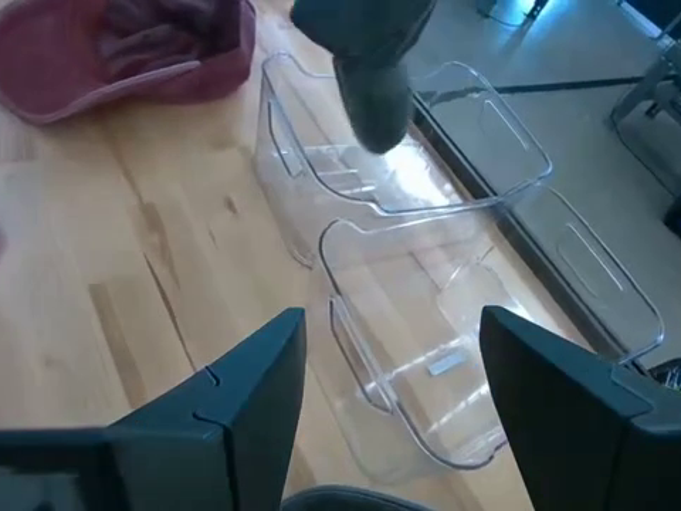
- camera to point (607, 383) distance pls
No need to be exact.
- 67 millimetres.
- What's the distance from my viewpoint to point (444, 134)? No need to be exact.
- 574 millimetres.
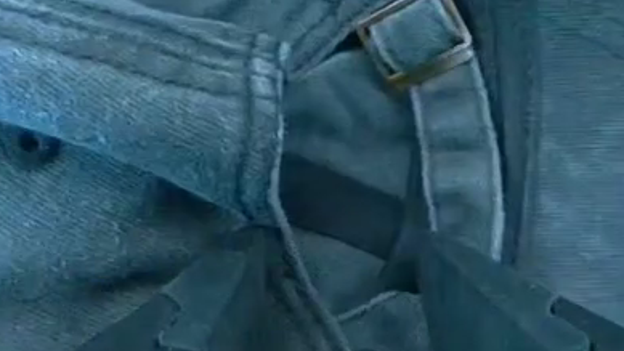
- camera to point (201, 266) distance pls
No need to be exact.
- 85 millimetres.
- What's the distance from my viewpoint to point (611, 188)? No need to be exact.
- 119 millimetres.
